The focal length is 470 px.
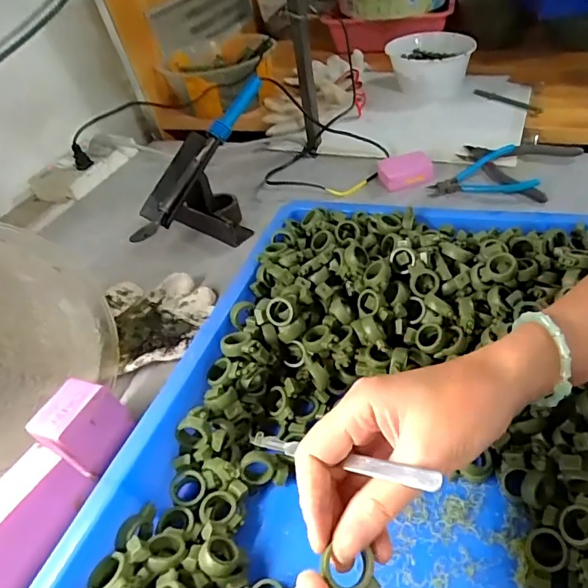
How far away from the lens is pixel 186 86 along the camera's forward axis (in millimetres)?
955

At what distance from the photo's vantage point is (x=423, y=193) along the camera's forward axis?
2.176 feet

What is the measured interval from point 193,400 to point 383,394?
20.9cm

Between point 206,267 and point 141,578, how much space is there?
406 millimetres

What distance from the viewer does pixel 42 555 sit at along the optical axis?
15.14 inches

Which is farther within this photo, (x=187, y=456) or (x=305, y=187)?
(x=305, y=187)

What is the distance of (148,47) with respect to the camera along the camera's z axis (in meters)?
0.989

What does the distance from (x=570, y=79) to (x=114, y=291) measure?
88.3 cm

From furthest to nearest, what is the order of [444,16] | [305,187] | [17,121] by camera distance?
1. [444,16]
2. [17,121]
3. [305,187]

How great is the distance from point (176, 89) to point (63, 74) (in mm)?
202

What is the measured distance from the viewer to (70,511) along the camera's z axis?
1.309 feet

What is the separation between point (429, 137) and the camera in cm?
80.6

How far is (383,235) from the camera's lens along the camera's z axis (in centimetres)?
48.9

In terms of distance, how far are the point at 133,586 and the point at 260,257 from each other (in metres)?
0.287

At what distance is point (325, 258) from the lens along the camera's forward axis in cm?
45.6

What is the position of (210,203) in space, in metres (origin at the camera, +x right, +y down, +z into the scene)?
(-0.108, -0.124, 0.670)

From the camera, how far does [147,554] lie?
32.8 cm

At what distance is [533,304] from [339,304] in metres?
0.173

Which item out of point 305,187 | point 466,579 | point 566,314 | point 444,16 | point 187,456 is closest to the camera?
point 566,314

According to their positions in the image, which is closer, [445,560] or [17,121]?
[445,560]

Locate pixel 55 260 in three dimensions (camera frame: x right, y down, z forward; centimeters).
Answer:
(-21.6, -3.1, 48.1)

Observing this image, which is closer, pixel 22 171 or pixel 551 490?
pixel 551 490

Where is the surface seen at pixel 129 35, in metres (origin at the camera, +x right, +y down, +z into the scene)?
(-0.308, -0.500, 0.972)
